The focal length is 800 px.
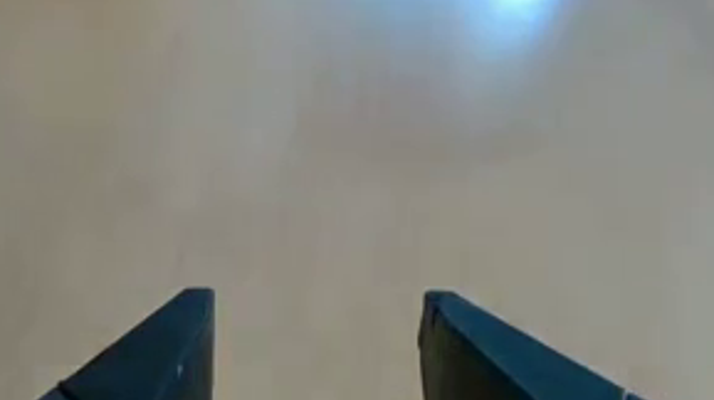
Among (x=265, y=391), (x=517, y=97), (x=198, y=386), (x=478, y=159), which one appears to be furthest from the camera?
(x=517, y=97)

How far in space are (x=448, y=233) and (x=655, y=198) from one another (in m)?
0.07

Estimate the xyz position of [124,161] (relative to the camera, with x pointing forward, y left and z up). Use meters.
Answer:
(0.189, 0.057, 0.009)

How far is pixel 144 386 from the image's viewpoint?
0.240 ft

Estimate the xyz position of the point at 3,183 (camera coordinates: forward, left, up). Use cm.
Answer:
(17.4, 8.1, 0.4)

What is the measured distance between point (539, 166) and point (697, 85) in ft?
0.28

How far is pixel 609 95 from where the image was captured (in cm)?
26.6

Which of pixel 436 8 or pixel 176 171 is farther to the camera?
pixel 436 8

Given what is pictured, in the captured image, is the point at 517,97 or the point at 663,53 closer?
the point at 517,97

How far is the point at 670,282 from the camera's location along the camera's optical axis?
0.694 feet

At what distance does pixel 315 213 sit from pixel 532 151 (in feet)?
0.24

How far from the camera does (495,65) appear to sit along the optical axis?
26.1 cm

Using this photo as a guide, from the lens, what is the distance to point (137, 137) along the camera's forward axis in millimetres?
196

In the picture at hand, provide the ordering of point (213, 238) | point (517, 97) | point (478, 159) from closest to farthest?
point (213, 238) → point (478, 159) → point (517, 97)

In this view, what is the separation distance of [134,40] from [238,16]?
0.04m

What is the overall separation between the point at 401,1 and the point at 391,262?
0.387 ft

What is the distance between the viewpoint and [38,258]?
0.16m

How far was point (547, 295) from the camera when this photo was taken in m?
0.20

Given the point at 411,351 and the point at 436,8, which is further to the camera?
the point at 436,8

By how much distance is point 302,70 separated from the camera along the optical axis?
0.767 ft

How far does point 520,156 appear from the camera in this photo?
0.23 meters

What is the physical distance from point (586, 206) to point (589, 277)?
0.085ft

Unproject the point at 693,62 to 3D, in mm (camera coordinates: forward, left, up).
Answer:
(293, -114, 47)
